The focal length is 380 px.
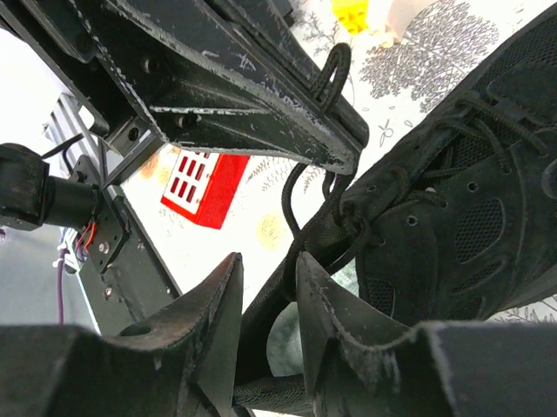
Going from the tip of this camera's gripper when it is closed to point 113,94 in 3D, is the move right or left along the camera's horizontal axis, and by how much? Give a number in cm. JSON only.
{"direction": "left", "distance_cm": 6.3}

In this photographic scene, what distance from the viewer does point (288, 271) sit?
201mm

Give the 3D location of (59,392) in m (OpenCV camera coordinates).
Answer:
(-0.018, 0.015, 0.030)

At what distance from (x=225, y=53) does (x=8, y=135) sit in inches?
29.79

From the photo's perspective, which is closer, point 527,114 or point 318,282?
point 318,282

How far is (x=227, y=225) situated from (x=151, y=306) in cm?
13.2

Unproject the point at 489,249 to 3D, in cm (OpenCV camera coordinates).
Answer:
(9.0, 1.8, 16.2)

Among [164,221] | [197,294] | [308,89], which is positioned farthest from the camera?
[164,221]

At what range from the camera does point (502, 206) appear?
160 millimetres

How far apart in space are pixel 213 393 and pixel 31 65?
0.753 meters

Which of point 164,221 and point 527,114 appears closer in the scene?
point 527,114

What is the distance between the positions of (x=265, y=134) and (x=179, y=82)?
0.038m

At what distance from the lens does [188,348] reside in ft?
0.190

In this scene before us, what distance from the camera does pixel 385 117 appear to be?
0.282 m

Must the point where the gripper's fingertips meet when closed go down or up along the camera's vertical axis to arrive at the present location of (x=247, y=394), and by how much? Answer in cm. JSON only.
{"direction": "down", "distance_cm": 6.5}

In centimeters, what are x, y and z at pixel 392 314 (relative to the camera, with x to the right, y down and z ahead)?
(4.9, 4.6, 16.3)

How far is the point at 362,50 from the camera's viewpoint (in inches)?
12.06

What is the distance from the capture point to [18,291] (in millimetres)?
626

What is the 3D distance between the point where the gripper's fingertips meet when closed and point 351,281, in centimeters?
5.0

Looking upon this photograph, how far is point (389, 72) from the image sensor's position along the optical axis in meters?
0.288

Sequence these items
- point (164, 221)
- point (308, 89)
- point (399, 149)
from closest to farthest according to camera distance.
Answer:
1. point (308, 89)
2. point (399, 149)
3. point (164, 221)

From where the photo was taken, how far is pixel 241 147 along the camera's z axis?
0.501 feet

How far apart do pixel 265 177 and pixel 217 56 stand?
230 millimetres

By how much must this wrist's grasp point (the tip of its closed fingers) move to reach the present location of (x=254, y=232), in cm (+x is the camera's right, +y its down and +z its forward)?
(-1.8, 0.1, 18.7)

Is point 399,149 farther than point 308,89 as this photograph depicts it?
Yes

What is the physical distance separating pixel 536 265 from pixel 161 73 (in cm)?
17.7

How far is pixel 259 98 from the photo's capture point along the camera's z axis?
12.5 cm
